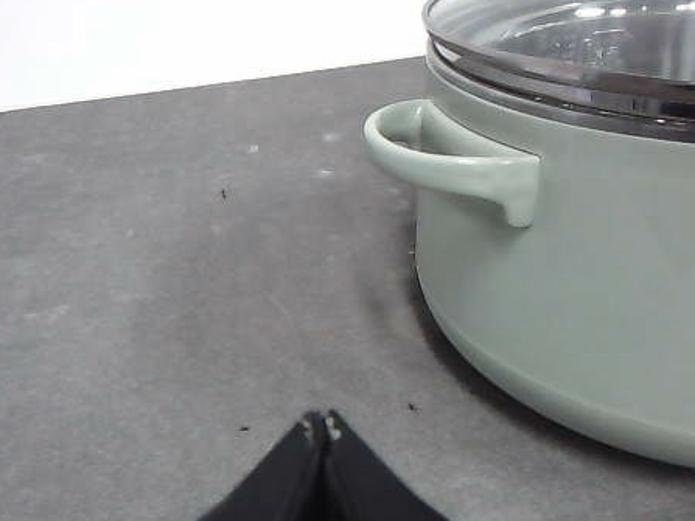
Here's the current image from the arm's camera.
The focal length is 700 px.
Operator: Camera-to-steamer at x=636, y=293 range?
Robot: ~22 cm
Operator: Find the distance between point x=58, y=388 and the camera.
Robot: ~33 cm
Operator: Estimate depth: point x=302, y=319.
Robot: ~37 cm
